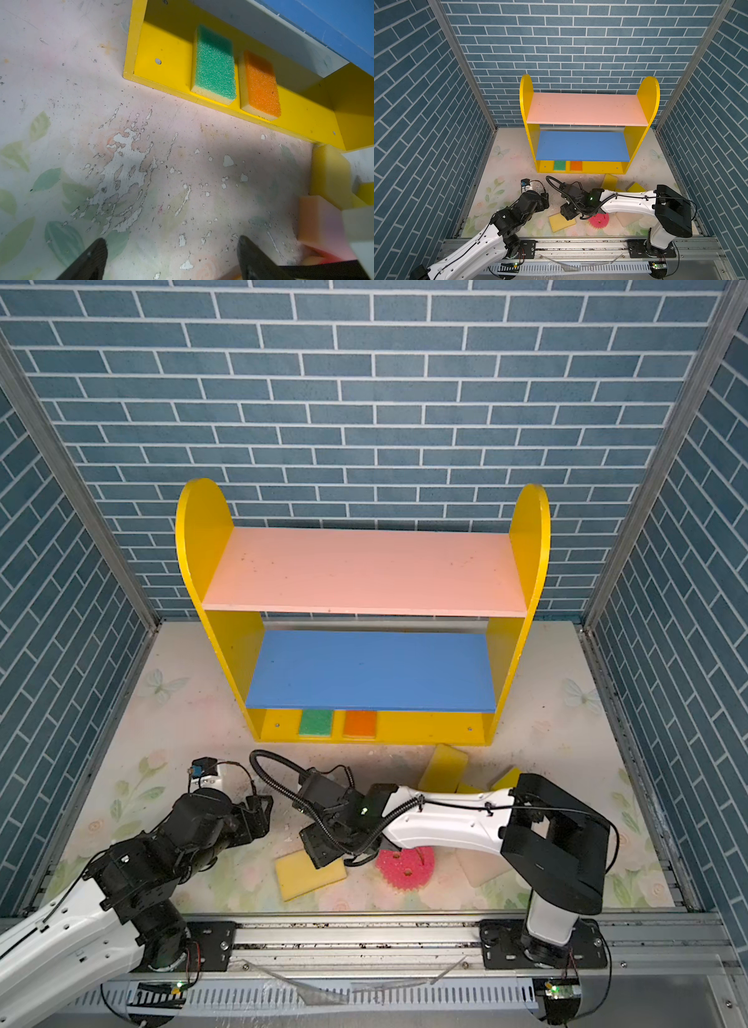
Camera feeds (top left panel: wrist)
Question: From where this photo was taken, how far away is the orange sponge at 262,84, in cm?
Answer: 29.9 cm

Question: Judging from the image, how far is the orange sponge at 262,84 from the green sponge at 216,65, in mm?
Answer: 97 mm

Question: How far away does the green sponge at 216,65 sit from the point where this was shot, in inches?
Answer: 10.2 in

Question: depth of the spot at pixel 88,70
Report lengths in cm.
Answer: 19.7 cm

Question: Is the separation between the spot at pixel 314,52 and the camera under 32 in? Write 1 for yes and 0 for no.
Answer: 1

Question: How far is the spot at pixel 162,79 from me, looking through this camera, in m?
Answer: 0.228 m

